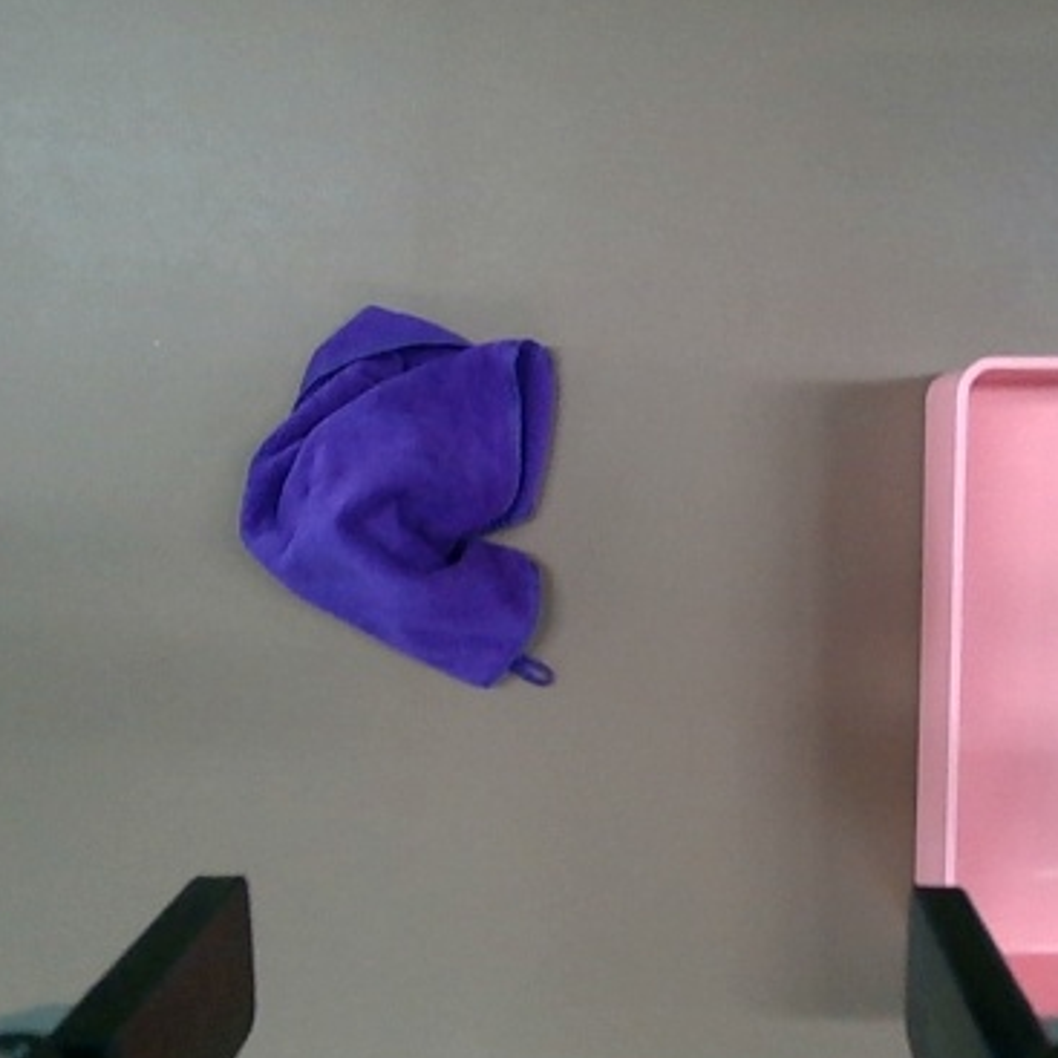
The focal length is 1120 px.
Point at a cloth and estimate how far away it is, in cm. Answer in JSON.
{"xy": [405, 491], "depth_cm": 50.1}
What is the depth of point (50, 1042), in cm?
11.3
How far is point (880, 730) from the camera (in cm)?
56.5
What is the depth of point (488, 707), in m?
0.568
